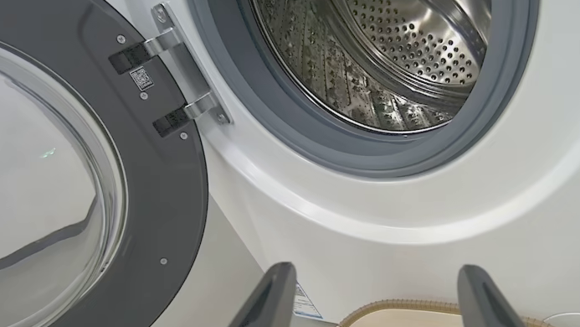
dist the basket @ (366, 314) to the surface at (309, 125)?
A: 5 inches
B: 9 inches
B
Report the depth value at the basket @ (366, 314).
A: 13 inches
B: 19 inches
B
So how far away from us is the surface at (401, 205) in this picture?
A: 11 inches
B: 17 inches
B
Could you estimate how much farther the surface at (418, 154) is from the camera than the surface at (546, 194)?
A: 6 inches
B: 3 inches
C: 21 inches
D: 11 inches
B
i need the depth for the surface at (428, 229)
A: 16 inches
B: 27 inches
A
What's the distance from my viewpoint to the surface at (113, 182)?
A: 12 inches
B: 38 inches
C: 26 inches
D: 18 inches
D
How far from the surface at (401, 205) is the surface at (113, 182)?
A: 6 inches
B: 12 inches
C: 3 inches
B
